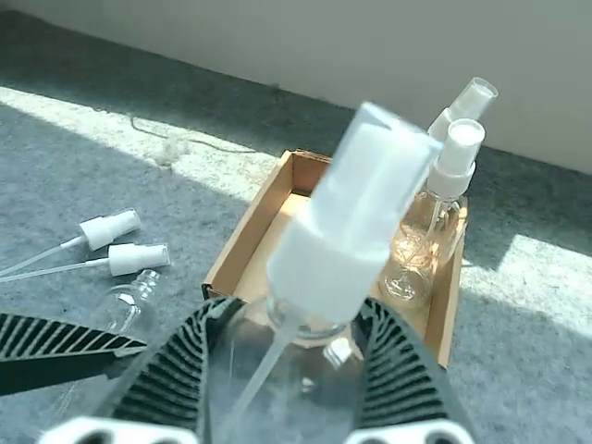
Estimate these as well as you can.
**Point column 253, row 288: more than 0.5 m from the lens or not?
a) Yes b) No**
b) No

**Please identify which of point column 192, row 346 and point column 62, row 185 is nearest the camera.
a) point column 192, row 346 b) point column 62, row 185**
a) point column 192, row 346

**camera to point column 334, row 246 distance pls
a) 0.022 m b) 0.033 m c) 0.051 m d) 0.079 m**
d) 0.079 m

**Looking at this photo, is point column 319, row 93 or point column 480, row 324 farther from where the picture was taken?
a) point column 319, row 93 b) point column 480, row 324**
a) point column 319, row 93

